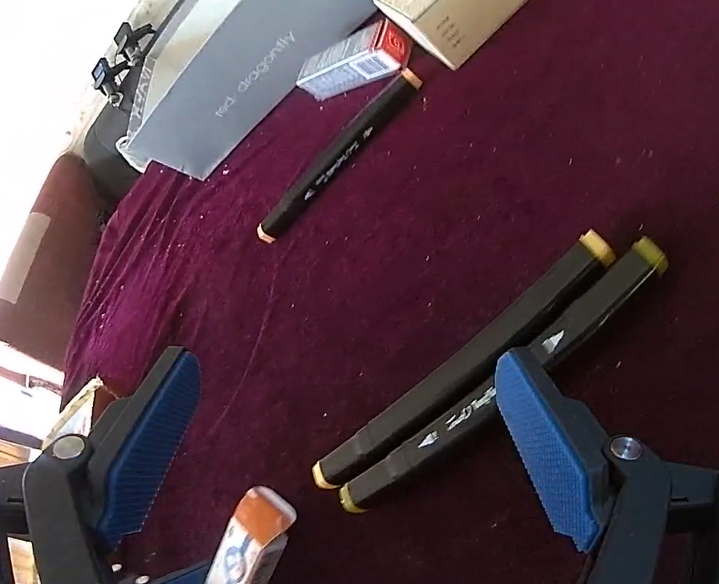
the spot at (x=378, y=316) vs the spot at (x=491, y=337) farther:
spot at (x=378, y=316)
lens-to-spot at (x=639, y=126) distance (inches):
5.5
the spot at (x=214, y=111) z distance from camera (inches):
14.7
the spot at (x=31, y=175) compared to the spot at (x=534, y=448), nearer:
spot at (x=534, y=448)
